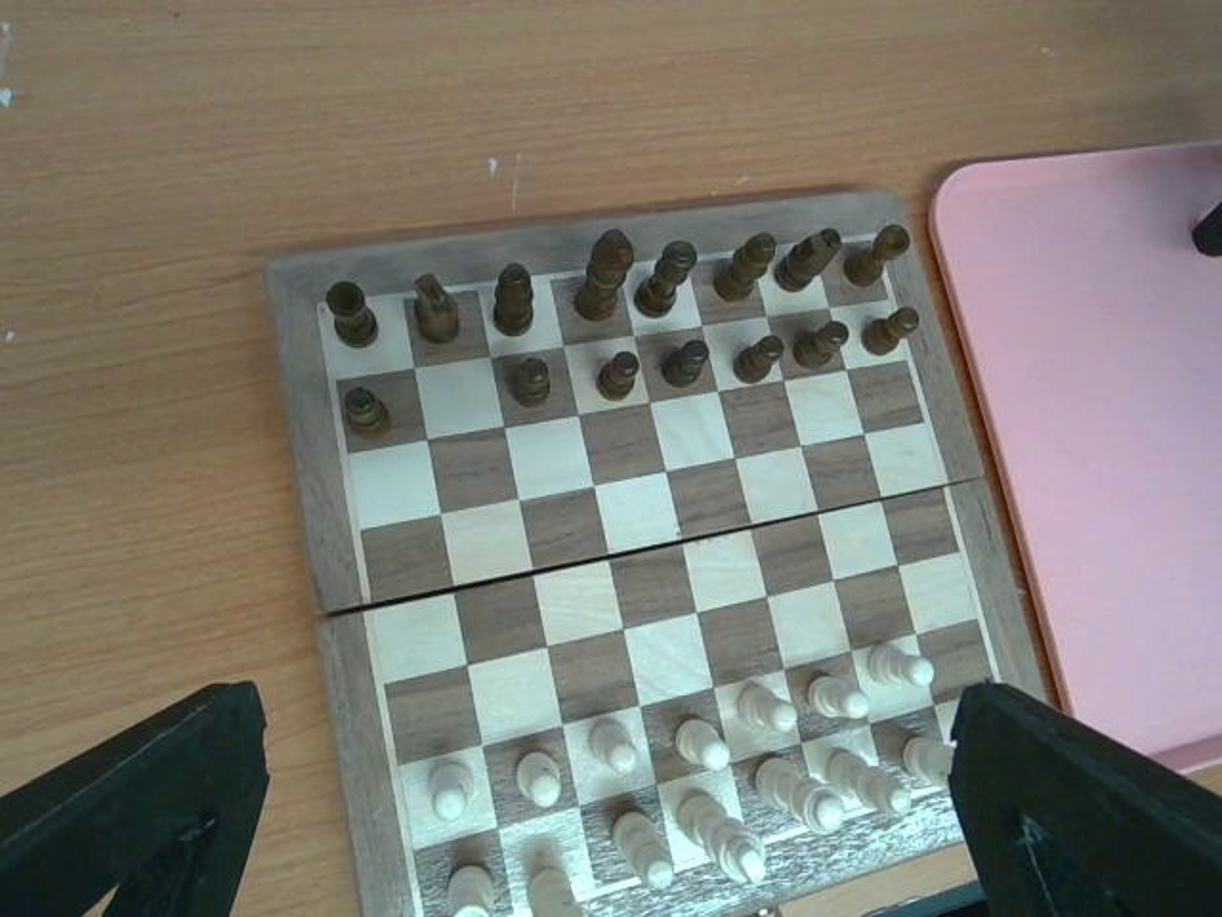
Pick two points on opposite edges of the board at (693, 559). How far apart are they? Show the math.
Physical size ≈ 28.4 cm
Endpoints: (323, 611), (994, 517)
Size in the image = √((994 − 323)² + (611 − 517)²) = 678 px
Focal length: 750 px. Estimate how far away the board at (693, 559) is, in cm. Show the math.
Distance = focal length × physical size / size in the image = 750 × 28.4 / 678 = 31.4 cm
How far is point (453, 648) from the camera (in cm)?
28.0
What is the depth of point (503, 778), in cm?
27.5
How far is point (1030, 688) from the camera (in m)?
0.319
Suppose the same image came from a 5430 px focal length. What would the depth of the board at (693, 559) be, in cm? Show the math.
Distance = focal length × physical size / size in the image = 5430 × 28.4 / 678 = 227.5 cm
